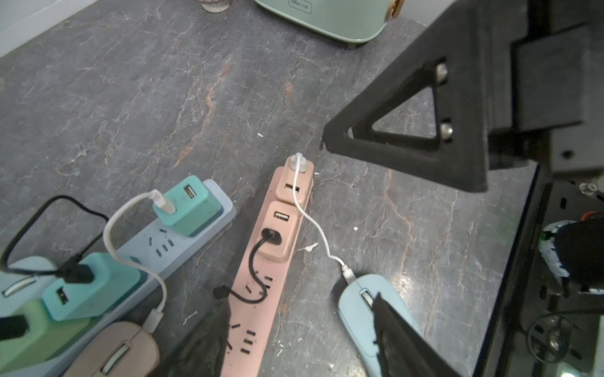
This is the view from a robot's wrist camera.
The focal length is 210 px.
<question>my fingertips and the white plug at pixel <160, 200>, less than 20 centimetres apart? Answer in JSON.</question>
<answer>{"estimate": true}</answer>
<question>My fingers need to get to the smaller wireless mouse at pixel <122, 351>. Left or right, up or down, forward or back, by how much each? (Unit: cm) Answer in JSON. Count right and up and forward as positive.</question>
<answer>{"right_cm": -15, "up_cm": -10, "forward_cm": 4}</answer>
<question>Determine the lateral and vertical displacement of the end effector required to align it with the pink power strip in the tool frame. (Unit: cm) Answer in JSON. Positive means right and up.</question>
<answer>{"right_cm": -4, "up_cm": -9}</answer>
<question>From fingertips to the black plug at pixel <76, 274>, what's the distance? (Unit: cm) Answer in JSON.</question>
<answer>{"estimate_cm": 15}</answer>
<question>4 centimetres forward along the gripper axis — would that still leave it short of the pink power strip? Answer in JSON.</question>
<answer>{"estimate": true}</answer>
